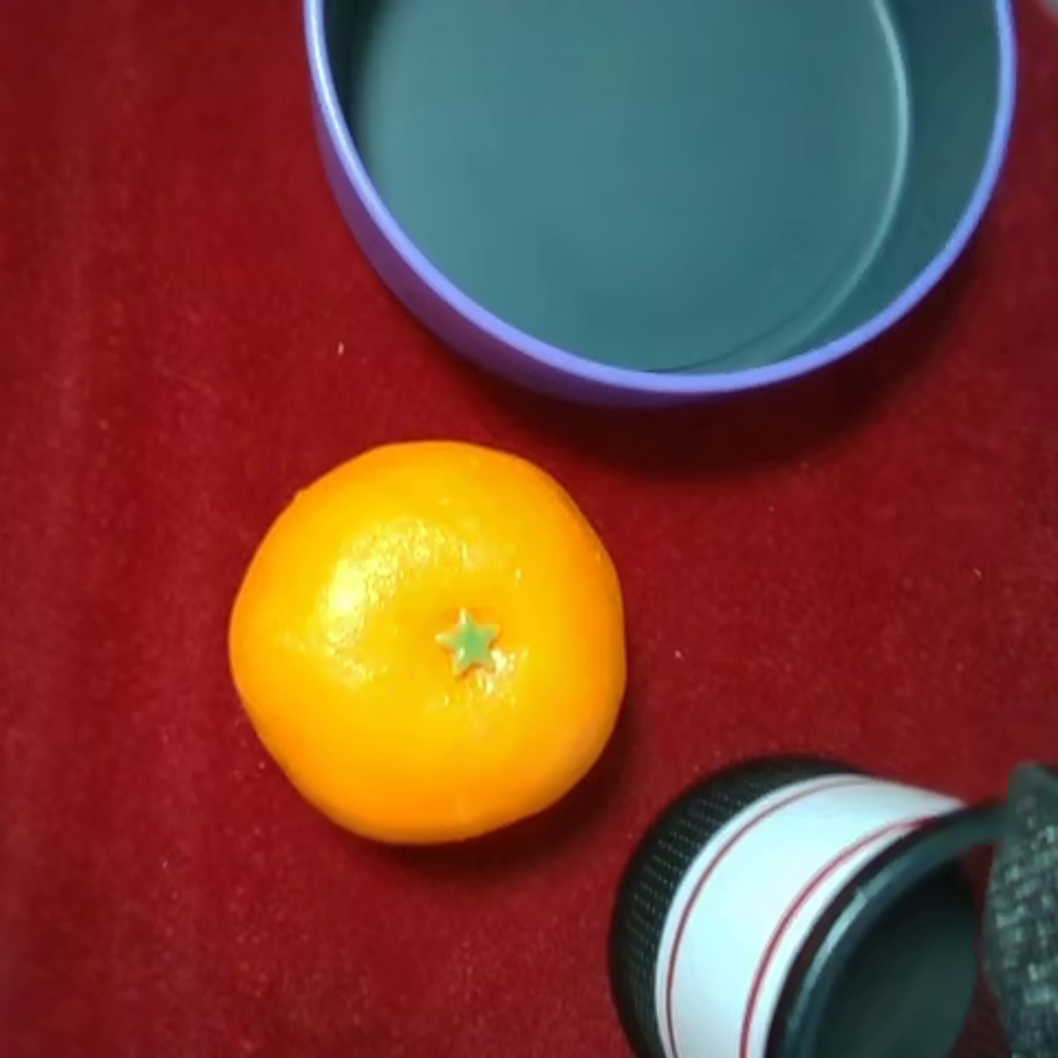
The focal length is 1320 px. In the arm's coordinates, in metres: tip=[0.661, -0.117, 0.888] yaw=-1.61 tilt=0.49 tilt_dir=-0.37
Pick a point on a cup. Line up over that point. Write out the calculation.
Cup: at (799, 918)
Spot straight below the gripper: (357, 759)
Gap right in the image: about 0.070 m
Gap up in the image: about -0.025 m
Image right, in the arm's axes = (cos(yaw), sin(yaw)) = (cos(-1.61), sin(-1.61)) = (-0.039, -0.999)
Image up, in the arm's axes = (-sin(yaw), cos(yaw)) = (0.999, -0.039)
Move = gap right * image right + gap up * image up = 0.070 * (-0.039, -0.999) + (-0.025) * (0.999, -0.039) = (-0.028, -0.069) m
Goal = tip + move = (0.661, -0.117) + (-0.028, -0.069) = (0.633, -0.186) m
Length of the move = sqrt((-0.028)^2 + (-0.069)^2) = 0.074 m
Already lined up (within 0.02 m)? 0.074 >= 0.02, so no
